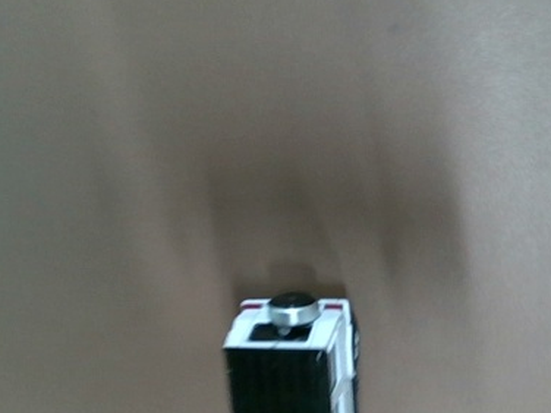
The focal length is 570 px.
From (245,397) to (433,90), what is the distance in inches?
5.80

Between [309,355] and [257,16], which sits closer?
[309,355]

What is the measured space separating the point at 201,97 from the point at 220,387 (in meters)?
0.14

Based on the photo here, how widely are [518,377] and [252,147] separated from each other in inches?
6.20

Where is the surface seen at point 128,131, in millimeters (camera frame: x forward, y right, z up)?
(267, -66, 34)

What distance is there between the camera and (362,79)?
236 mm

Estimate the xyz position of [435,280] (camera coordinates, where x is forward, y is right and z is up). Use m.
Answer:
(0.244, 0.071, -0.033)

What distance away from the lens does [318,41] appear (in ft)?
0.78

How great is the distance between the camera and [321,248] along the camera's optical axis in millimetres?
255

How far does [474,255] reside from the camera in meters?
0.24

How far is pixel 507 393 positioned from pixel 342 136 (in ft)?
0.45

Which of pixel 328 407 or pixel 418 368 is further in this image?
pixel 418 368

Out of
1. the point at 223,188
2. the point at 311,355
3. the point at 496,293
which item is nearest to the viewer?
the point at 311,355

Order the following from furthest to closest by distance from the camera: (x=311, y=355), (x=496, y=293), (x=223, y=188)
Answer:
1. (x=223, y=188)
2. (x=496, y=293)
3. (x=311, y=355)

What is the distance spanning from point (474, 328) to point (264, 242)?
102 mm

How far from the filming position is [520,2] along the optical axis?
215mm

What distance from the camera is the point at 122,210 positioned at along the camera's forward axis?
27.6cm

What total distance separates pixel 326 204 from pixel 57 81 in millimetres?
134

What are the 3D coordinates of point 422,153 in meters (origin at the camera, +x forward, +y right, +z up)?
(0.235, 0.062, 0.022)

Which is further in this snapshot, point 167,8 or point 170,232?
point 170,232

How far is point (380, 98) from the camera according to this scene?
236mm

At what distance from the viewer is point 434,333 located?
24.9 centimetres

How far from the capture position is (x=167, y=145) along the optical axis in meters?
0.26
